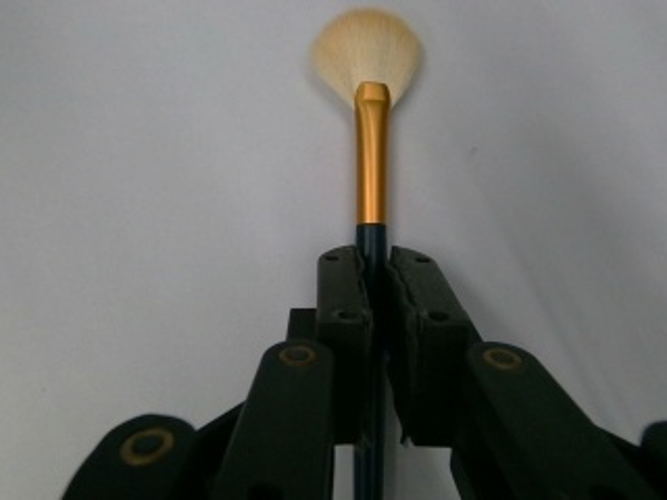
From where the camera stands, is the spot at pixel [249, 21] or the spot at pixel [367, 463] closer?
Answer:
The spot at pixel [367, 463].
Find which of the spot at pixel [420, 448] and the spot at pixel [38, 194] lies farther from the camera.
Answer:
The spot at pixel [38, 194].
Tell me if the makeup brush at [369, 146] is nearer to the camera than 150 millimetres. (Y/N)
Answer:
Y.
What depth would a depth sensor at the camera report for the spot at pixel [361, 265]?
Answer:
89 millimetres.
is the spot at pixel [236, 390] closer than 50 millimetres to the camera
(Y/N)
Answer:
N.
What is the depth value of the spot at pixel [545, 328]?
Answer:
105 millimetres.
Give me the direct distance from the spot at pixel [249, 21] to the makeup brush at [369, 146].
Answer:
52 millimetres.
